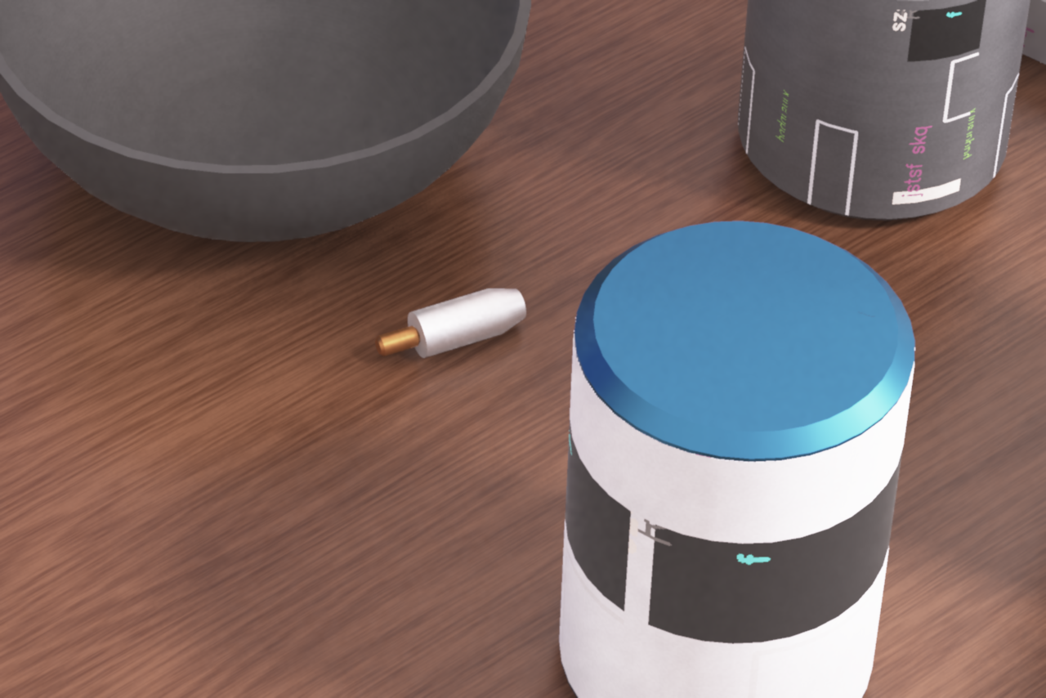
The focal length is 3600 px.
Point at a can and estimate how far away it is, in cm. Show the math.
Pixel: (731, 467)
Opposite edges: (567, 455), (899, 470)
Apparent size = √((899 - 567)² + (470 - 455)²) = 332 px
Physical size ≈ 7.3 cm
Distance = focal length · physical size / apparent size = 3600 · 7.3 / 332 = 79.2 cm
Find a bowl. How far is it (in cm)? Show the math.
Pixel: (257, 103)
Opposite edges: (17, 120), (490, 120)
Apparent size = 490 - 17 = 473 px
Physical size ≈ 12.1 cm
Distance = focal length · physical size / apparent size = 3600 · 12.1 / 473 = 92.1 cm
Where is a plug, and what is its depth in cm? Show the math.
Pixel: (456, 323)
Opposite edges: (376, 347), (524, 302)
Apparent size = √((524 - 376)² + (347 - 302)²) = 155 px
Physical size ≈ 4.1 cm
Distance = focal length · physical size / apparent size = 3600 · 4.1 / 155 = 95.2 cm
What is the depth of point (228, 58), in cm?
100.2
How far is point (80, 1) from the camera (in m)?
0.988
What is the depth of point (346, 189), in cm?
90.5
